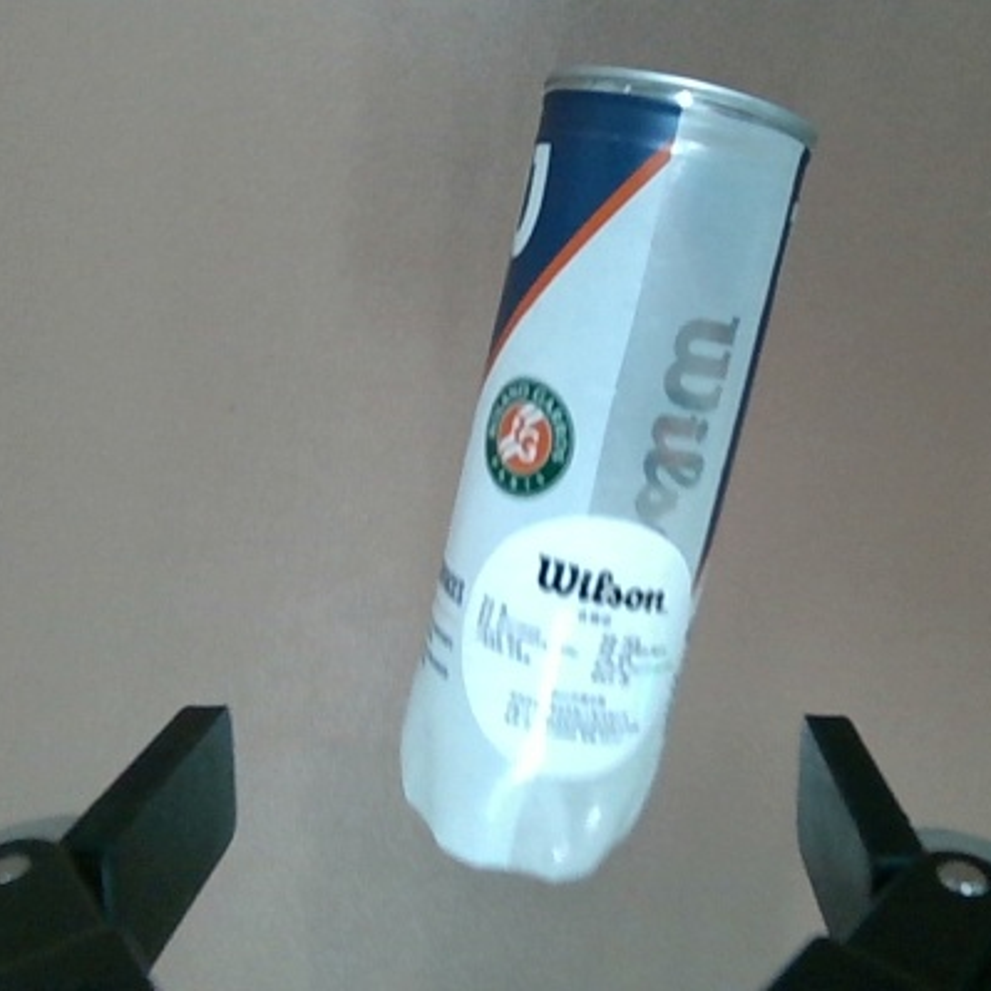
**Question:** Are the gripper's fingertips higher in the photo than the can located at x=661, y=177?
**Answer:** no

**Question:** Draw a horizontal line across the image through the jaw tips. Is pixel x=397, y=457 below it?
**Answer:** no

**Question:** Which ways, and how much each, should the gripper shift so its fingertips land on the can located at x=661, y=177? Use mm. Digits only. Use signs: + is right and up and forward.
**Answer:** 30, 110, 73

